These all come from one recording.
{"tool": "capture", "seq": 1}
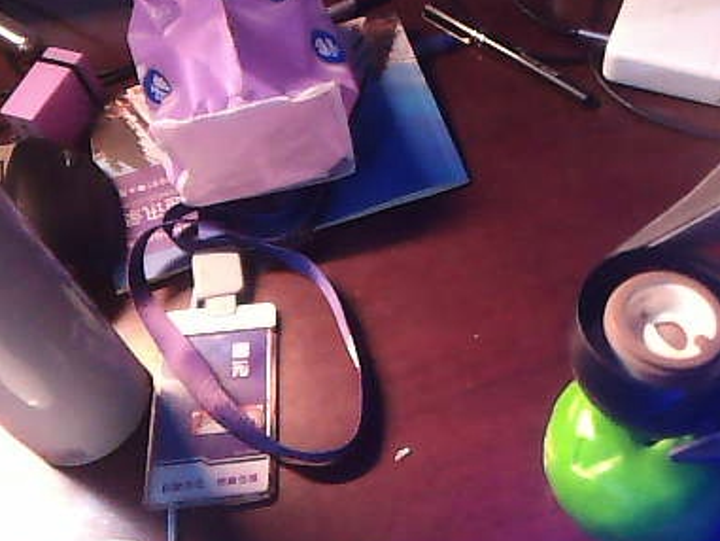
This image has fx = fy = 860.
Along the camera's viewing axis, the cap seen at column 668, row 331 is 291 mm out.
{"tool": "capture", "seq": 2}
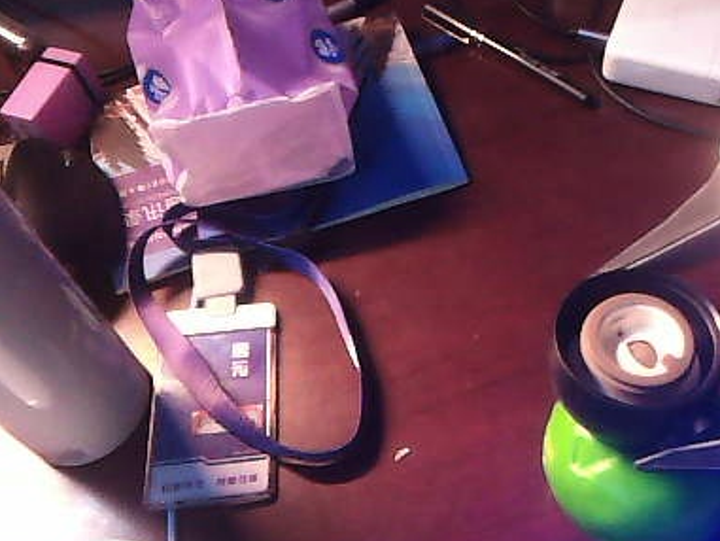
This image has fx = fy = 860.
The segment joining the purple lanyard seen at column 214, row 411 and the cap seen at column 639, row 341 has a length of 216 mm.
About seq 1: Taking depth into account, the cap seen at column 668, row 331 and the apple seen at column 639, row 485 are 68 mm apart.
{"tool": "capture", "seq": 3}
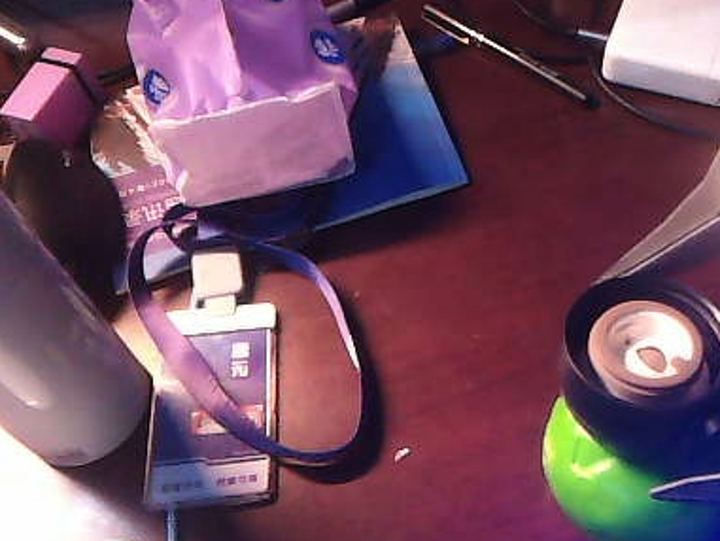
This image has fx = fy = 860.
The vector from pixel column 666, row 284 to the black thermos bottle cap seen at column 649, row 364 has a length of 36 mm.
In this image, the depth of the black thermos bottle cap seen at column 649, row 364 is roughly 303 mm.
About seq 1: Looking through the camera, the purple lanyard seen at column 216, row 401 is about 436 mm away.
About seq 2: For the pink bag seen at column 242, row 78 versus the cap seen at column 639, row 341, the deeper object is the pink bag.
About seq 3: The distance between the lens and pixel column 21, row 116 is 527 mm.
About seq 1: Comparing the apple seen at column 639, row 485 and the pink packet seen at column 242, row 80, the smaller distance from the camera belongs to the apple.
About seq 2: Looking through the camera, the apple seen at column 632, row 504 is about 324 mm away.
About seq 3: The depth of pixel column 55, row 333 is 369 mm.
